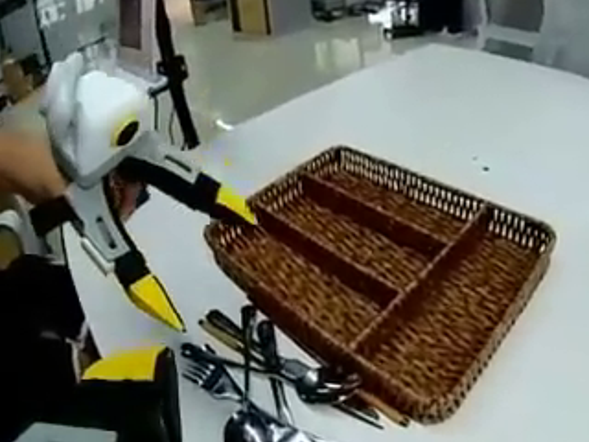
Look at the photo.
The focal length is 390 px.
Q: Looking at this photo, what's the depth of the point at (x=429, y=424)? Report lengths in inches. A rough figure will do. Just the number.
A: 12
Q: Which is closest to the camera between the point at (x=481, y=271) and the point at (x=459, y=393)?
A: point at (x=459, y=393)
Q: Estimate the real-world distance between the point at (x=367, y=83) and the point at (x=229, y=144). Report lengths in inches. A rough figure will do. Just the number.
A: 16
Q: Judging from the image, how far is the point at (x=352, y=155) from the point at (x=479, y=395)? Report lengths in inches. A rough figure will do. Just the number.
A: 15
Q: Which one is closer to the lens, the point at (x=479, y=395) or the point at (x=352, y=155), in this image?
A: point at (x=479, y=395)
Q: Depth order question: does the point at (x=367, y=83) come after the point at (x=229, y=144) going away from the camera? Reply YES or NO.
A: YES
